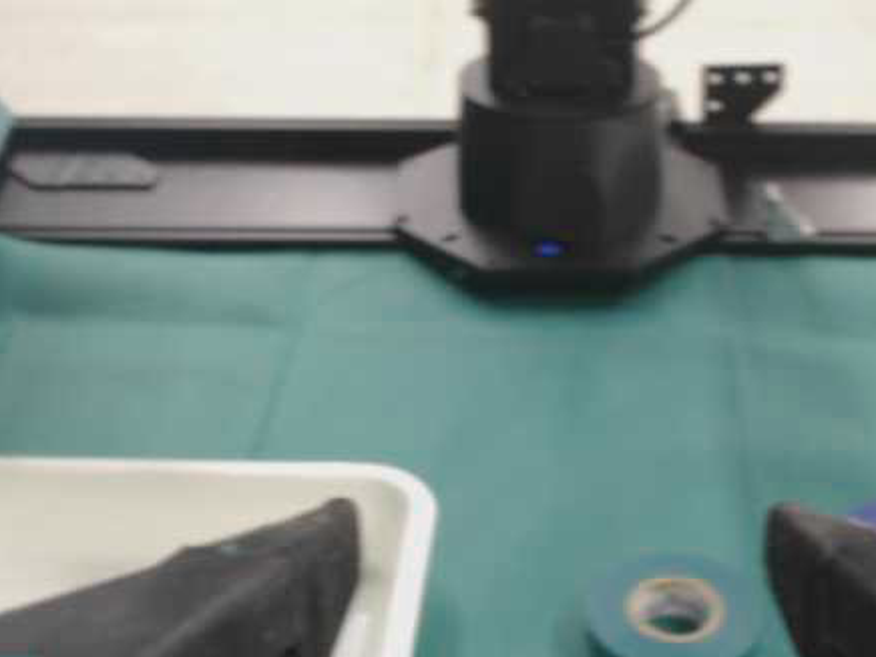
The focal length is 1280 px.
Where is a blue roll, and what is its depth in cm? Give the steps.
Location: (676, 621)
Edge pixels: (589, 628), (760, 628)
Span in pixels = 760 - 589 = 171 px
Physical span ≈ 6.9 cm
Depth = focal length · physical span / span in pixels = 1280 · 6.9 / 171 = 51.6 cm
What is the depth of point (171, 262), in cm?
77.6
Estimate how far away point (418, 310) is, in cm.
75.1
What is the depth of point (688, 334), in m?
0.730
